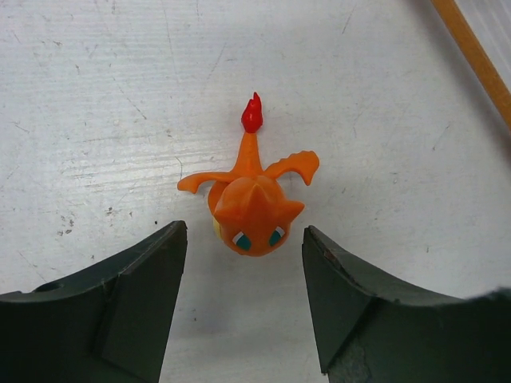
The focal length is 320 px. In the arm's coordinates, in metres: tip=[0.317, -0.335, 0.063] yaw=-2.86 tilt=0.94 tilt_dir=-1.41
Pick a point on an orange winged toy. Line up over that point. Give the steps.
Orange winged toy: at (251, 211)
Going straight down, the gripper lands at: (243, 231)
Offset right in the picture ≈ 0.002 m
Offset up in the picture ≈ 0.009 m
Picture right, in the arm's axes = (cos(yaw), sin(yaw)) = (cos(-2.86), sin(-2.86)) = (-0.961, -0.278)
Picture up, in the arm's axes = (-sin(yaw), cos(yaw)) = (0.278, -0.961)
Move = offset right · picture right + offset up · picture up = 0.002 · (-0.961, -0.278) + 0.009 · (0.278, -0.961) = (0.001, -0.009) m
Target = tip + move = (0.317, -0.335) + (0.001, -0.009) = (0.318, -0.344) m
Distance to move = √(0.001² + (-0.009)²) = 0.009 m
Lined up before moving (within 0.02 m)? 0.009 < 0.02, so yes
